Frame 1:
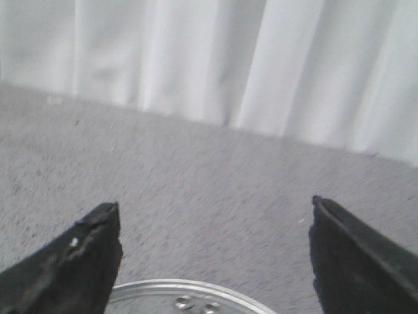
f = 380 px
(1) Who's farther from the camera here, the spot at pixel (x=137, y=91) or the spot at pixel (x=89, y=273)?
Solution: The spot at pixel (x=137, y=91).
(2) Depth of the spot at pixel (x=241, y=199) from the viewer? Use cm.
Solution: About 44.7 centimetres.
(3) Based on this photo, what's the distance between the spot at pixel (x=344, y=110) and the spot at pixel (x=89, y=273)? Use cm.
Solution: About 53.6 centimetres.
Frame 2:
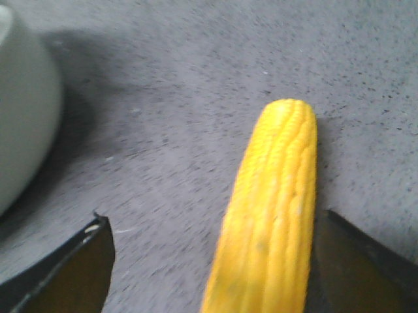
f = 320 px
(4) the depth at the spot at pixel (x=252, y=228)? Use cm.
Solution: About 17.1 centimetres.
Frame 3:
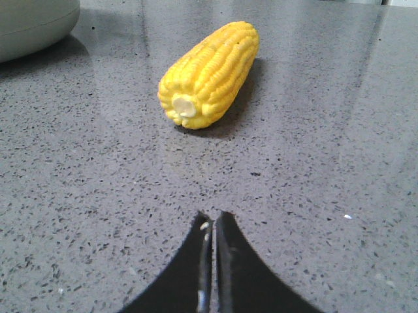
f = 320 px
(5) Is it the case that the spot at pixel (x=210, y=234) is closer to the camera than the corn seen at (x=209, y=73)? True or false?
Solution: True.
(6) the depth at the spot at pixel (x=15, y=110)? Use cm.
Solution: About 25.4 centimetres.
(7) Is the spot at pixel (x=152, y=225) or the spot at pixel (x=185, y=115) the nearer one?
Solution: The spot at pixel (x=152, y=225).
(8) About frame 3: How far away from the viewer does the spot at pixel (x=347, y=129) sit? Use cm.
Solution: About 24.4 centimetres.
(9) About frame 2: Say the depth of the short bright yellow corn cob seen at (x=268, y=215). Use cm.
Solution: About 17.3 centimetres.
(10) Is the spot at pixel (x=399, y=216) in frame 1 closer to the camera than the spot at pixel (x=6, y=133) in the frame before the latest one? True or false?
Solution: False.
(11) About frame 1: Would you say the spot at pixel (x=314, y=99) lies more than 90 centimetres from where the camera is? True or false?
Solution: False.
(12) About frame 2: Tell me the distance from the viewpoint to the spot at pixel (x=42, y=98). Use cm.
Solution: About 25.1 centimetres.
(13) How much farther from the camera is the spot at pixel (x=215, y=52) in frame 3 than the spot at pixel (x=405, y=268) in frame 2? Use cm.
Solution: 16.3 centimetres.
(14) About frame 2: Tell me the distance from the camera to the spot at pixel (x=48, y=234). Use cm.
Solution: About 24.6 centimetres.
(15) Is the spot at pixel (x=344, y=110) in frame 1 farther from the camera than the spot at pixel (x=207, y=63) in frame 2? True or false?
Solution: True.
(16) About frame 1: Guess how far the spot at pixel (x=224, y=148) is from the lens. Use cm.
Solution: About 55.4 centimetres.
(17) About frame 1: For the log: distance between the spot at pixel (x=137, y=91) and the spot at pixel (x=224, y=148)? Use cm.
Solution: About 18.3 centimetres.
